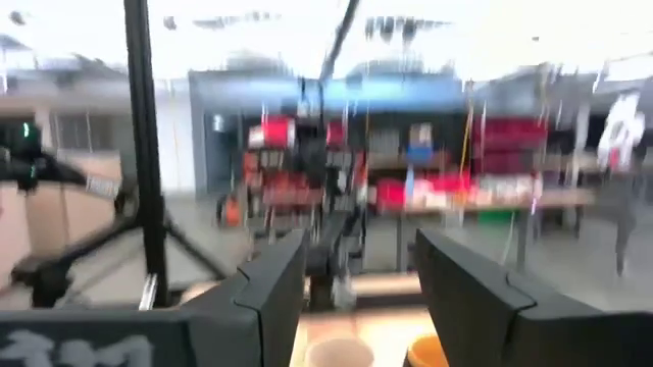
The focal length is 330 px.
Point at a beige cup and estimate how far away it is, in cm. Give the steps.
Location: (341, 351)
Endpoints: (307, 351), (371, 351)
Size in the image = 371 - 307 = 64 px
Physical size ~ 7.7 cm
Depth = focal length * physical size / size in the image = 330 * 7.7 / 64 = 39.7 cm
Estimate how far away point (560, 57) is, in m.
3.515
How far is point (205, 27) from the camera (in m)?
3.936
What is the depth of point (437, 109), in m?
3.976
